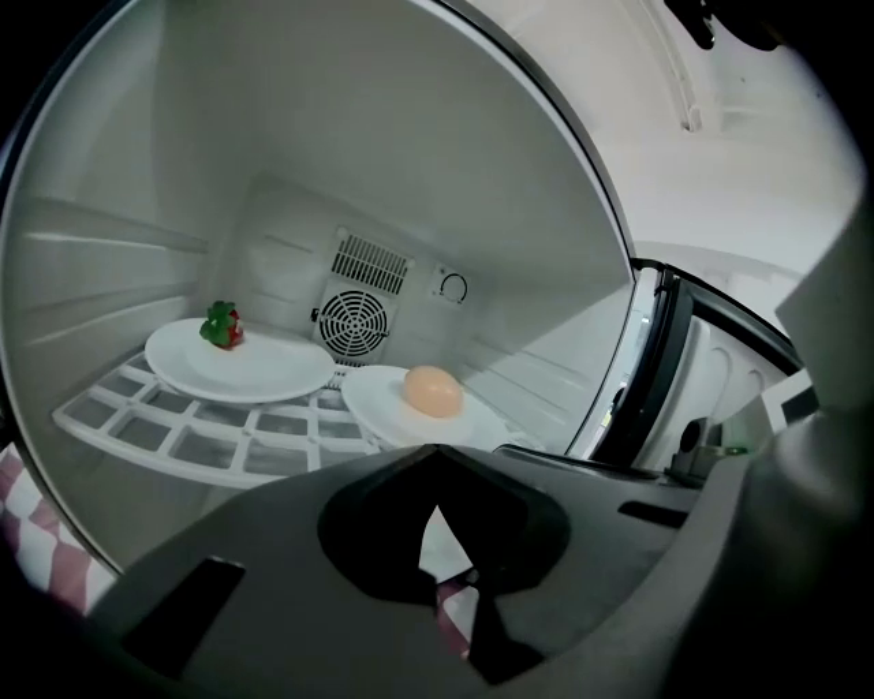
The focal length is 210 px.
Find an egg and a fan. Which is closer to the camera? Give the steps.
Egg: at (432, 391), depth ~ 16.8 cm
Fan: at (354, 324), depth ~ 22.7 cm
Comparison: 16.8 < 22.7
Closer: egg
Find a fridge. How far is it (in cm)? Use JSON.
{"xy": [409, 164], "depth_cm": 11.3}
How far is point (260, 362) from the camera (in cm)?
13.5
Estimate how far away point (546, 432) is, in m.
0.195
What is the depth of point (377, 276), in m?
0.236
